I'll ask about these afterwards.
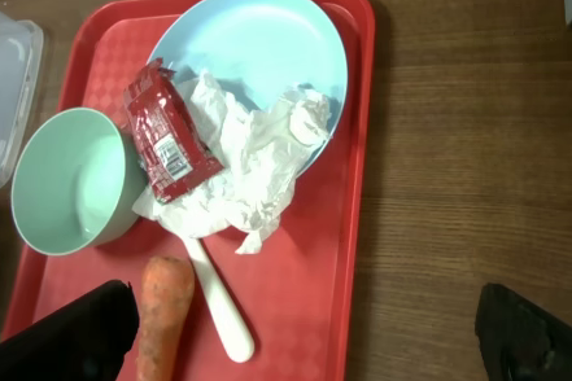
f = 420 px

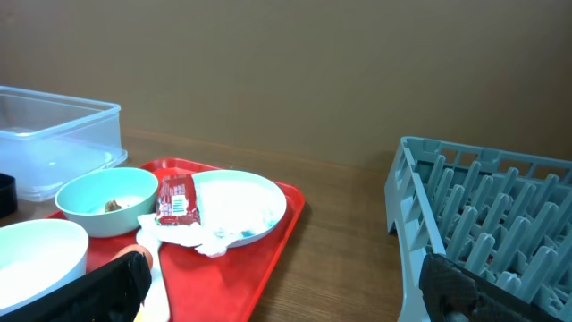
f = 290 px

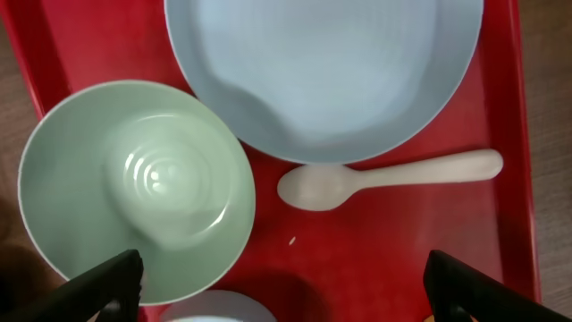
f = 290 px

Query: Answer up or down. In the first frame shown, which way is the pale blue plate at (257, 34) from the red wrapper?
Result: Up.
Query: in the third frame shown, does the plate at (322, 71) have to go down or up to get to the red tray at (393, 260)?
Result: Down.
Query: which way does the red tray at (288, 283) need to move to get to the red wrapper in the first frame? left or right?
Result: Left.
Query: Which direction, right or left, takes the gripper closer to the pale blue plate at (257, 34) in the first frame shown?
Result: Left.
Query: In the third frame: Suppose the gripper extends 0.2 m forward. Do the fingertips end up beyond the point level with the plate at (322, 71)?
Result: Yes.
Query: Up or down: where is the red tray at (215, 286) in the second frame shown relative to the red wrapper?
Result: Down.
